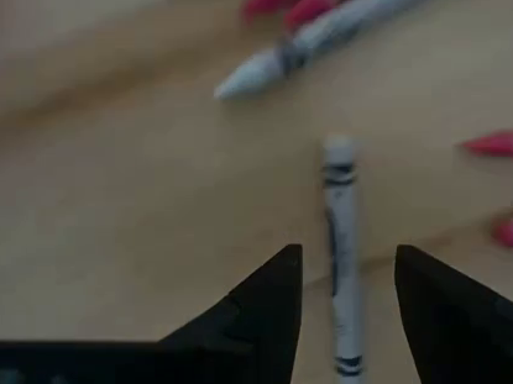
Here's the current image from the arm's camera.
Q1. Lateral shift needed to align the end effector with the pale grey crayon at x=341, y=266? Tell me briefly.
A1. Should be 0.002m to the left.

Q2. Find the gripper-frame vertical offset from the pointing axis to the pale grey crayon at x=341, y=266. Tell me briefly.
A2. Around 0.008m down, I think.

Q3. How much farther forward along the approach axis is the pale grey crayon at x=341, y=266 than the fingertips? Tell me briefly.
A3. 0.014m or so.

